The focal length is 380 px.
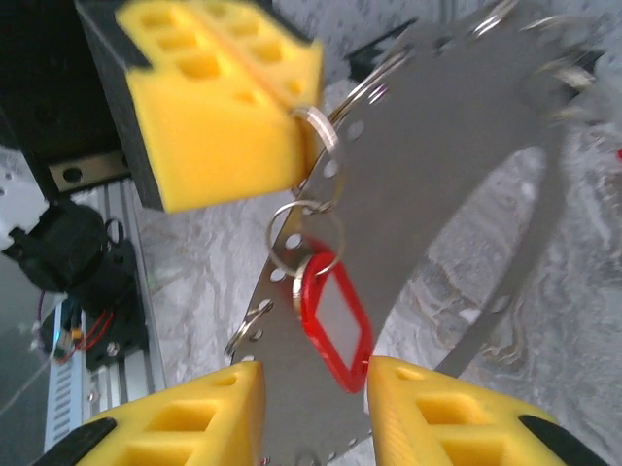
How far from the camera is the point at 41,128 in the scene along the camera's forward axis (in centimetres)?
11.7

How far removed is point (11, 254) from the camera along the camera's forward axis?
368 mm

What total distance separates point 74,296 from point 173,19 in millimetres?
421

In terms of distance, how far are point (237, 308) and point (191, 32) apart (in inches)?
14.34

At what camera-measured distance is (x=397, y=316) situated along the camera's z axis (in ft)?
1.217

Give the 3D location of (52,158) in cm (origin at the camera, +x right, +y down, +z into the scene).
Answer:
(-8.7, -2.5, 12.6)

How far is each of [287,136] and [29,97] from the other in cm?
8.8

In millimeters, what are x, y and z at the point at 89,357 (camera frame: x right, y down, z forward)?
(-251, 141, 424)

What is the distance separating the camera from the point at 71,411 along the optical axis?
1.292 feet

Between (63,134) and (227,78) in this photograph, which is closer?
(227,78)

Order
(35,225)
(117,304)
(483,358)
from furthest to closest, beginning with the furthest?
1. (117,304)
2. (35,225)
3. (483,358)

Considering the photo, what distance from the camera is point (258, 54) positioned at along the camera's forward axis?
95 mm

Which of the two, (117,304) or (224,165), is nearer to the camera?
(224,165)

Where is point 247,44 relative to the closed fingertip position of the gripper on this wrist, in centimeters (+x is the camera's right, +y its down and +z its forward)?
(-1.7, -8.3, 0.1)

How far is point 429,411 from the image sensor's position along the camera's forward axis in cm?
7.2

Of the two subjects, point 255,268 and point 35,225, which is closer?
point 35,225

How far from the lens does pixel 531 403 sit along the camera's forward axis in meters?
0.292

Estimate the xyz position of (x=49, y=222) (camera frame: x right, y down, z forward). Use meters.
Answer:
(-0.266, -0.011, 0.379)

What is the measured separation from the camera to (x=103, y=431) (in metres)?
0.061

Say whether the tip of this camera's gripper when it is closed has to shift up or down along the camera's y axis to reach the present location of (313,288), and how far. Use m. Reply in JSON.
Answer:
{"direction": "up", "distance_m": 0.022}

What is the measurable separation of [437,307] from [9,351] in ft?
1.701

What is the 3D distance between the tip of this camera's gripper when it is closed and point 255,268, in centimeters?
37.5

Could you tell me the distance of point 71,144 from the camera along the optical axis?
0.125m

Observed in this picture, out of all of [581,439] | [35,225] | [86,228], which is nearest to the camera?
[581,439]

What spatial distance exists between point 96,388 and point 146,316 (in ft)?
0.294

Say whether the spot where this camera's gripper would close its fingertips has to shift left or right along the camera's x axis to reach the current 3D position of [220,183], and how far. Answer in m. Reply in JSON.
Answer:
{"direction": "left", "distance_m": 0.022}

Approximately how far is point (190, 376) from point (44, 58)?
13.51 inches
